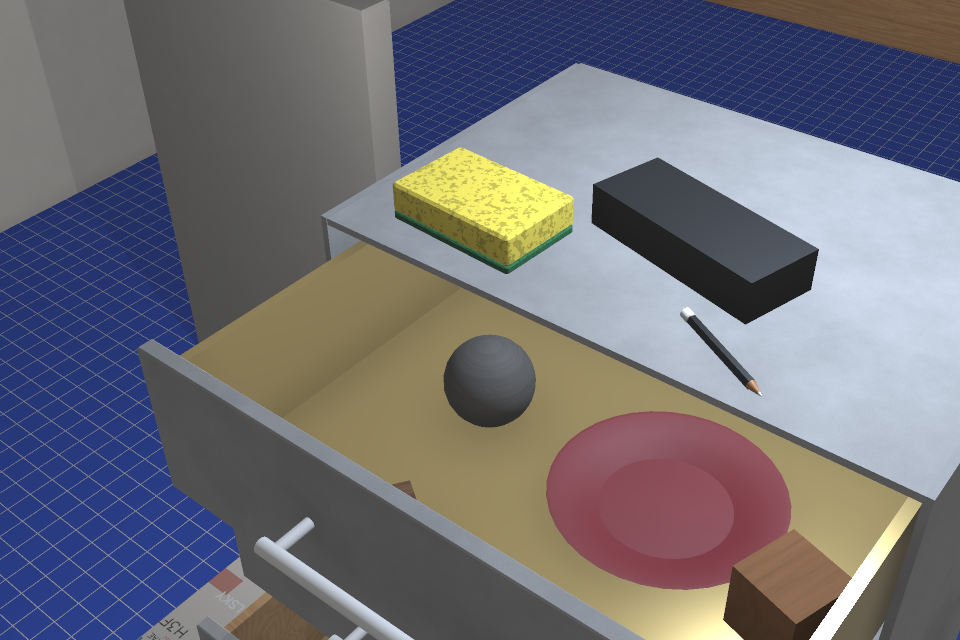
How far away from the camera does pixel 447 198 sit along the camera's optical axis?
0.773 meters

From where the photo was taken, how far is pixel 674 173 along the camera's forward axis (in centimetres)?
78.9

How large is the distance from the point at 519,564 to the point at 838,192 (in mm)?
415

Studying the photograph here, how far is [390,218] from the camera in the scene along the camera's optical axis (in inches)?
31.85

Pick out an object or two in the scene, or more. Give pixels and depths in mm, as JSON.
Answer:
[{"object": "pencil", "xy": [720, 350], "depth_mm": 674}, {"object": "ball", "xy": [489, 381], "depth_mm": 781}]

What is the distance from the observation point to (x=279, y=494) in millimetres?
681

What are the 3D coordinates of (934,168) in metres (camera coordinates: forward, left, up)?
(3.512, -1.414, 0.471)

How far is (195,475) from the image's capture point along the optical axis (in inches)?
29.55

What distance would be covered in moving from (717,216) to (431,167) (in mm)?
205

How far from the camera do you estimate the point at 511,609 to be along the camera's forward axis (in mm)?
572

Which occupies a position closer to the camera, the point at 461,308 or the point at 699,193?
the point at 699,193

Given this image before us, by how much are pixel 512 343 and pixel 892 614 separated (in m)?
0.306

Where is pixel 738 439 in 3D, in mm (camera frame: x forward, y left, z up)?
(786, -180, -83)

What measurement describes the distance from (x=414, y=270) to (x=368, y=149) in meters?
1.179

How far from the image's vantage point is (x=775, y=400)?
648mm

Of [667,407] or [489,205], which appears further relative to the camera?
[667,407]

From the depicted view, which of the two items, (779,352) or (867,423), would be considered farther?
(779,352)

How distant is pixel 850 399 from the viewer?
2.123 ft
